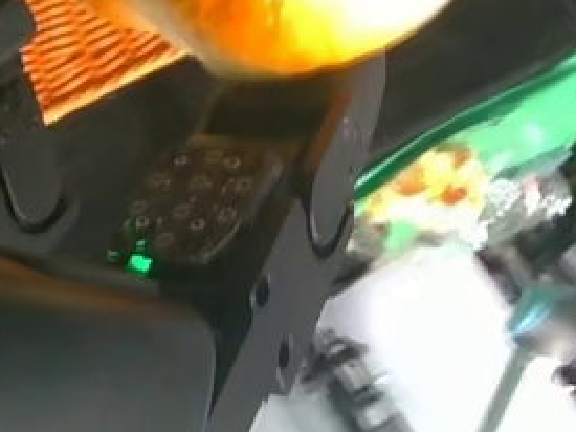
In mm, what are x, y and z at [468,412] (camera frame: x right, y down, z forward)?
(413, 449, 1975)

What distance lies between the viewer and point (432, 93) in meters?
0.941

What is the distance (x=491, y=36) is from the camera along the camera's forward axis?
0.959 metres

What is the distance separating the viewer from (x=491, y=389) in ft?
6.535

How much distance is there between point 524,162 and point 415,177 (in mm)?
139

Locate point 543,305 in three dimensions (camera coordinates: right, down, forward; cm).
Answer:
(46.8, 16.0, 155.8)

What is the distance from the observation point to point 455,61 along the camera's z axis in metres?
0.950

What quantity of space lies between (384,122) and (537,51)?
203mm

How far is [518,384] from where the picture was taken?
161.2 cm

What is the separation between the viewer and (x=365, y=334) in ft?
6.540

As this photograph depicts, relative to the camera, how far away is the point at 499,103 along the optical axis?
97.5 centimetres

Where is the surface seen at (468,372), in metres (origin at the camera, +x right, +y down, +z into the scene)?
(0.420, 0.362, 1.998)

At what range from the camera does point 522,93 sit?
0.986 m

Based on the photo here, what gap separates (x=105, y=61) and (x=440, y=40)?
0.621 meters

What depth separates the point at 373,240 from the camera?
1.042 metres

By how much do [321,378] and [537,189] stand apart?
67.4cm
